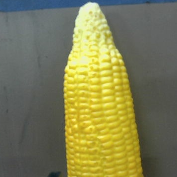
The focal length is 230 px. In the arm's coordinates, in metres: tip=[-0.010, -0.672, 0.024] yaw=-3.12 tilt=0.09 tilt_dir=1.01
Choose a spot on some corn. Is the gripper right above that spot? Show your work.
Corn: pixel (101, 133)
Spot straight below the gripper: (130, 176)
Gap right in the picture ≈ -0.017 m
Gap up in the picture ≈ 0.040 m
Picture right, in the arm's axes = (cos(yaw), sin(yaw)) = (cos(-3.12), sin(-3.12)) = (-1.000, -0.022)
Picture up, in the arm's axes = (-sin(yaw), cos(yaw)) = (0.022, -1.000)
Move = gap right × picture right + gap up × picture up = -0.017 × (-1.000, -0.022) + 0.040 × (0.022, -1.000) = (0.018, -0.040) m
Target = tip + move = (-0.010, -0.672) + (0.018, -0.040) = (0.008, -0.712) m
Length of the move = √(0.018² + (-0.040)²) = 0.044 m
Lined up (within 0.02 m)? 0.044 ≥ 0.02, so no
